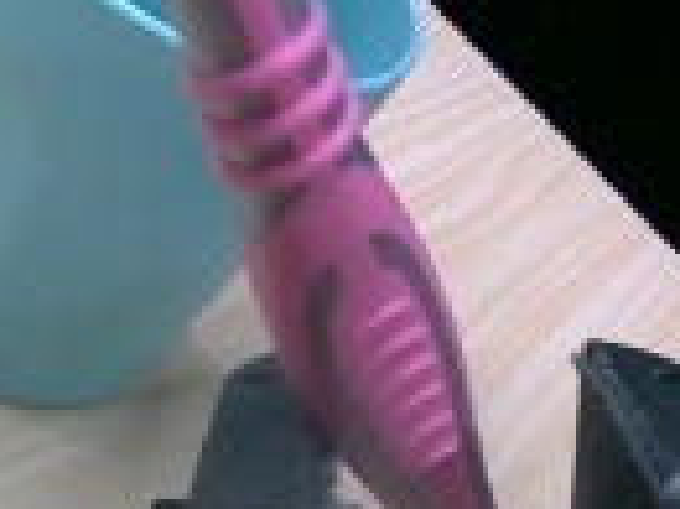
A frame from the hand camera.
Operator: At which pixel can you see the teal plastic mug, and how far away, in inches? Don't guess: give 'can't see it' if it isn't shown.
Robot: <33, 137>, 7.3 in
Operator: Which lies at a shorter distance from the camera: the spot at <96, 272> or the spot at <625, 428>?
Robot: the spot at <625, 428>
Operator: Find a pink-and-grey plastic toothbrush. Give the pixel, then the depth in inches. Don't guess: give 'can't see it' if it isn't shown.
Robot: <365, 293>, 3.1 in
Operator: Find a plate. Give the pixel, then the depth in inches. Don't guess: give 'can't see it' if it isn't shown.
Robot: can't see it
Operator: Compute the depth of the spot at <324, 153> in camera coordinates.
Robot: around 3.0 in
